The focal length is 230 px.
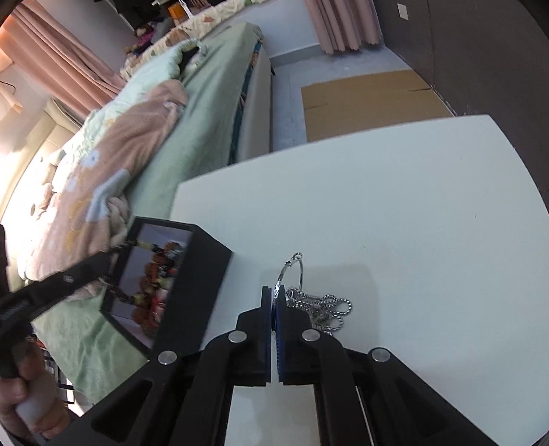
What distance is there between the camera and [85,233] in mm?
283

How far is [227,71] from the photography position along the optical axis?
59.4cm

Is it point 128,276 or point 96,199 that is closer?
point 128,276

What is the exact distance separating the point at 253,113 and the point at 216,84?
0.206 m

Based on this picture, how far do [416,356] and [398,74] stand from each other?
1.344 metres

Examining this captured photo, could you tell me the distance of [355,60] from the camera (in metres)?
1.109

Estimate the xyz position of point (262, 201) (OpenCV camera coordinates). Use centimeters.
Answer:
(-1.3, -2.2, 23.5)

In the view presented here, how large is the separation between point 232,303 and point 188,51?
3.117 feet

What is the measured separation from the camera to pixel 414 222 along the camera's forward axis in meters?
0.162

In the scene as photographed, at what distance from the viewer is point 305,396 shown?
0.132 metres

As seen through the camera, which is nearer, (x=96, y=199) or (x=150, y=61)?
(x=96, y=199)

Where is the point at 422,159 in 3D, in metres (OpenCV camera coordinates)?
(0.145, -0.064, 0.182)

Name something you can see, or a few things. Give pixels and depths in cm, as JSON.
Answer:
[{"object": "box", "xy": [182, 294], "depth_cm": 16.0}, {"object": "beads", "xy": [156, 275], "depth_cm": 20.4}]

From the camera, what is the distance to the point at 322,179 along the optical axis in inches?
8.60

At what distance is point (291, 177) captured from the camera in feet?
0.773

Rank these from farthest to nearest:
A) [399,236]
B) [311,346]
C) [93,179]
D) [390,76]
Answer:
[390,76] > [93,179] > [399,236] > [311,346]

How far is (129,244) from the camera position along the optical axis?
0.212 meters

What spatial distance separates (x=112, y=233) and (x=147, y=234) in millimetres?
156
